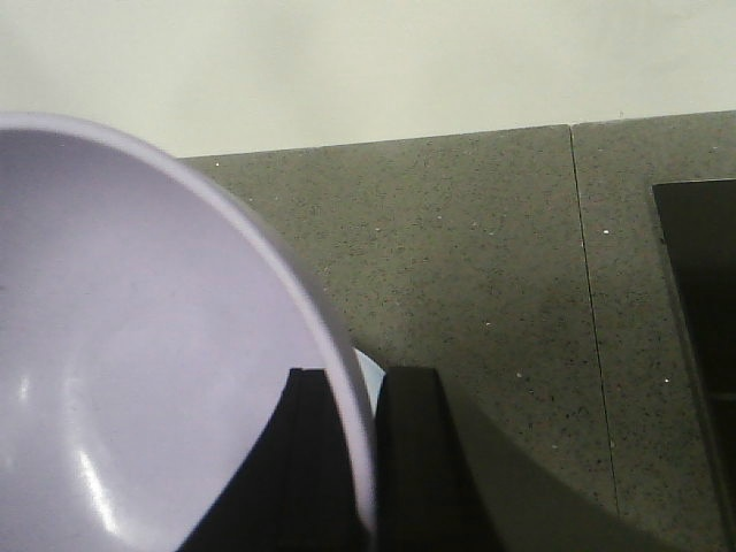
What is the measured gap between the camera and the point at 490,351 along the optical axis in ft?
1.392

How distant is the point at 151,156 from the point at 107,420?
0.095m

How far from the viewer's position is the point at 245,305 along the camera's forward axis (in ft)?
0.478

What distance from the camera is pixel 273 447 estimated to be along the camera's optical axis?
8.9 centimetres

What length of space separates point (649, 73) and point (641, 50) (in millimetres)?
26

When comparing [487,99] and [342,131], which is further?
[342,131]

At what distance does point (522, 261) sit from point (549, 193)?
8.6 centimetres

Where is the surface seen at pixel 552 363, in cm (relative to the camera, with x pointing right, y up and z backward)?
(12.9, -7.5, -40.7)

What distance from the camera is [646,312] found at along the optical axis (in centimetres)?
41.9

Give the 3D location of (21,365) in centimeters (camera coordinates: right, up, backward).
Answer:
(-9.7, -3.0, -16.0)

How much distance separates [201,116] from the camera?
26.02 inches

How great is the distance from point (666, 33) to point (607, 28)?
5.0 cm

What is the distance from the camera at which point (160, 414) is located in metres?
0.161

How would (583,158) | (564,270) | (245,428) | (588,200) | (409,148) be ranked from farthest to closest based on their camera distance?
(409,148)
(583,158)
(588,200)
(564,270)
(245,428)

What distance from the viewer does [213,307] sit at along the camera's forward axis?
151 millimetres

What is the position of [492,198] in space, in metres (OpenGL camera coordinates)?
(0.115, 0.056, -0.537)

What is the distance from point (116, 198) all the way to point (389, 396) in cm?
8.1

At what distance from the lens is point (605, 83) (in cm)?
54.9

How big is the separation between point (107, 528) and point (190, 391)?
0.042 metres

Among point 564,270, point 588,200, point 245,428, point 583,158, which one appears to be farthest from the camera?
point 583,158

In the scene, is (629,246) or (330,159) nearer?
(629,246)

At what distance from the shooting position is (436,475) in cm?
8.7
